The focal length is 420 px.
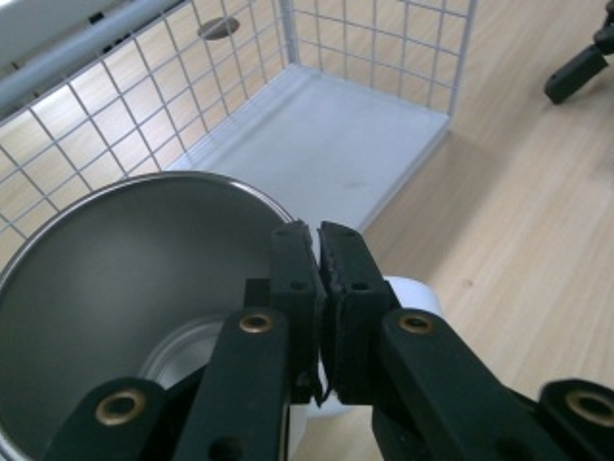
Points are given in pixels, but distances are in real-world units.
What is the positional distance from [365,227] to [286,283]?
200 millimetres

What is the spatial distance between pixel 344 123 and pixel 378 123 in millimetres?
26

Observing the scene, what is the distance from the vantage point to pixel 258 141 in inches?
12.75

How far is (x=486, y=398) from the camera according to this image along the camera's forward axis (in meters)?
0.057

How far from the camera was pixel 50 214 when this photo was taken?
1.051 ft

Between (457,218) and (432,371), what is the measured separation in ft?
0.778

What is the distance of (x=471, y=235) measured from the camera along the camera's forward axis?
0.275 m

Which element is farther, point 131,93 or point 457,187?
point 131,93

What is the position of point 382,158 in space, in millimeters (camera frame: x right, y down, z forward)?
(53, -51, 299)

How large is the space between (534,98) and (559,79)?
0.027 meters

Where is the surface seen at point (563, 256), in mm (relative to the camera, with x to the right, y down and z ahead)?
(153, 15, 261)

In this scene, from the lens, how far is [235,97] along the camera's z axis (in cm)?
38.2

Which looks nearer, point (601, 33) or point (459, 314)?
point (459, 314)

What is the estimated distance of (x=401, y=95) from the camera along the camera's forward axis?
362 millimetres

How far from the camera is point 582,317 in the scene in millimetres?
238

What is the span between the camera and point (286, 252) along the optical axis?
0.098 metres

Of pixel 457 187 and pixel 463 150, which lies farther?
pixel 463 150
